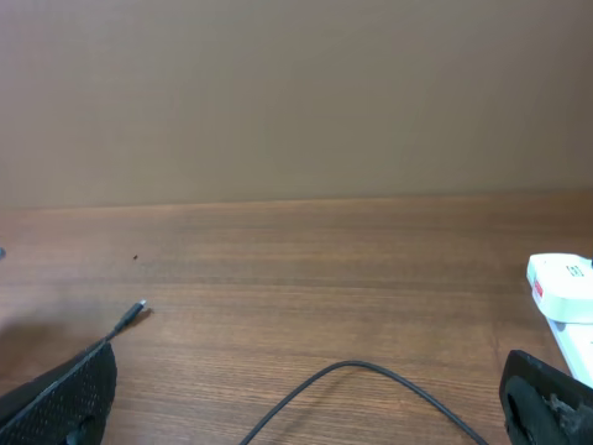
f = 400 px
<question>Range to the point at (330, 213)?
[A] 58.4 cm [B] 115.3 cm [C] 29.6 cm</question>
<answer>A</answer>
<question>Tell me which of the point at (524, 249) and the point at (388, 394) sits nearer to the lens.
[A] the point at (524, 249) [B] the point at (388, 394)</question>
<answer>B</answer>
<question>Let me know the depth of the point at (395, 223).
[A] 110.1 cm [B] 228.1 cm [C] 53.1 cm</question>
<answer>C</answer>
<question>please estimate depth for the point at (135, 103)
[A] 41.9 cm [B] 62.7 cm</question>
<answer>B</answer>
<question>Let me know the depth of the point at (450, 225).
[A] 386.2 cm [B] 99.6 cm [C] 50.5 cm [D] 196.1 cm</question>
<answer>C</answer>
